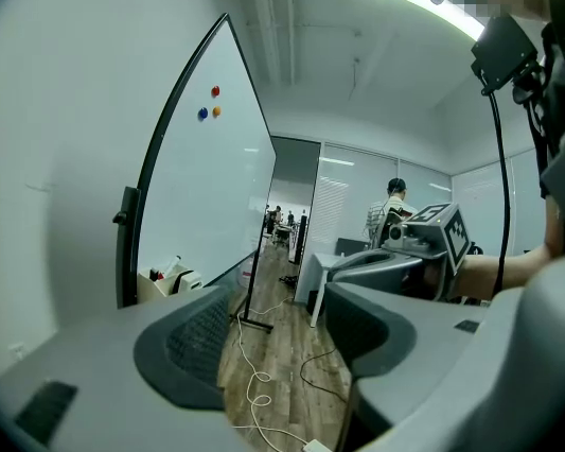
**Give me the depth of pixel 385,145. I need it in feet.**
5.7

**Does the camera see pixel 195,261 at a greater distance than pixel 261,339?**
no

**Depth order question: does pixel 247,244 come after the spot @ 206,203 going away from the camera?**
yes

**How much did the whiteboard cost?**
Can't tell from the photo.

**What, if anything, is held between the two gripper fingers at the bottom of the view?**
Nothing is held between the gripper fingers.

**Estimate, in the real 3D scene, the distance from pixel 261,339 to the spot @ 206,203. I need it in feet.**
4.2

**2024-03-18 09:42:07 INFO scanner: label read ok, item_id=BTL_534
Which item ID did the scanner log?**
BTL_534

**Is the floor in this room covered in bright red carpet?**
No, the floor has a wood-like surface.

